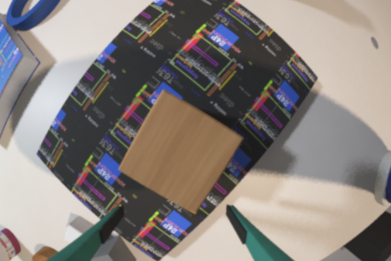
Report the horizontal and vertical correction that brings the gripper in line with the roll of tape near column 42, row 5. (Unit: m) Positive means right and down.
Answer: (-0.164, -0.214)
Ignoring left-right and up-down, how far ahead of the fingers along the approach axis is the roll of tape (m)?
Answer: 0.030
